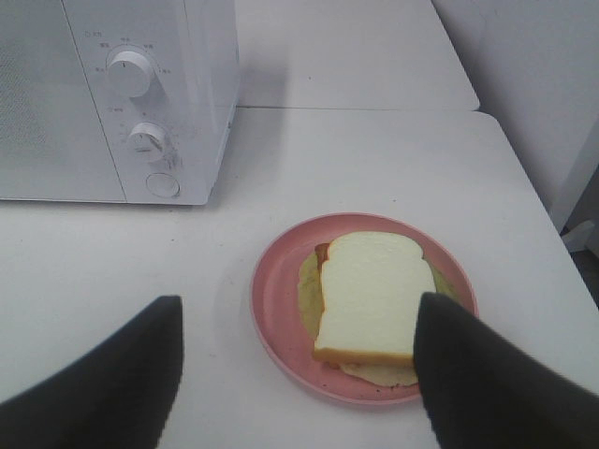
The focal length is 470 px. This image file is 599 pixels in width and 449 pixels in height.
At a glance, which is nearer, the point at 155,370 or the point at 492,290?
the point at 155,370

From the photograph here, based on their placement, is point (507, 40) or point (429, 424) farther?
point (507, 40)

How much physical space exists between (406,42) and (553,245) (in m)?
0.530

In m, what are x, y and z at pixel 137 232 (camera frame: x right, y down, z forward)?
(-0.183, 0.029, 0.530)

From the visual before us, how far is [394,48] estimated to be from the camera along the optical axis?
34.91 inches

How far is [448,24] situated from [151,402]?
104.4 centimetres

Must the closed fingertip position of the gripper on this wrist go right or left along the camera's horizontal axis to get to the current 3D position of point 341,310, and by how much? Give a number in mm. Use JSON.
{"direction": "right", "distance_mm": 35}

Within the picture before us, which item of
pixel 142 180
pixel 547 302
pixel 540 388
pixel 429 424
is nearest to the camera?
pixel 540 388

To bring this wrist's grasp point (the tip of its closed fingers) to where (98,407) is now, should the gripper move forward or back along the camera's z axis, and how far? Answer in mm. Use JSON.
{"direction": "back", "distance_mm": 49}

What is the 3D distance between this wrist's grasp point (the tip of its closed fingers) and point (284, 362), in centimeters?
31.0

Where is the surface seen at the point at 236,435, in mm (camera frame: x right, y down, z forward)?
(-49, 179, 369)

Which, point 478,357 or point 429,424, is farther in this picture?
point 429,424

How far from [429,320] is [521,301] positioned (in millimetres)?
407

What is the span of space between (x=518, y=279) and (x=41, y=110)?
50.7cm

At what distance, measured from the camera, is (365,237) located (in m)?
0.457

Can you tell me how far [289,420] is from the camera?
1.236ft

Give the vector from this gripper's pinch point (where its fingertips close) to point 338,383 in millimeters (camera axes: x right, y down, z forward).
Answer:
(33, 118, 275)

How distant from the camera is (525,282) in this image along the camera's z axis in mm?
482

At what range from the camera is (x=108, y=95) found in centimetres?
44.6

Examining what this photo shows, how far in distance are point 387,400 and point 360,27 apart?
0.787 meters

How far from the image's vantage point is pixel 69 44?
413mm

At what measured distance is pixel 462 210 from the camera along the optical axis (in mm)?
562

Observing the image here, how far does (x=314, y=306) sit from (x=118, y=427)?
35.4cm

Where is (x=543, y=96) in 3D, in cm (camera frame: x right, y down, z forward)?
(32.2, -14.5, 62.3)

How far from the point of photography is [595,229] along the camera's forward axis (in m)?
1.367

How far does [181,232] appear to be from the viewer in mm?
530

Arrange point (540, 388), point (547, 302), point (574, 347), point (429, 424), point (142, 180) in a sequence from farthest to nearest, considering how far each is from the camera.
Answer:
point (142, 180) > point (547, 302) > point (574, 347) > point (429, 424) > point (540, 388)
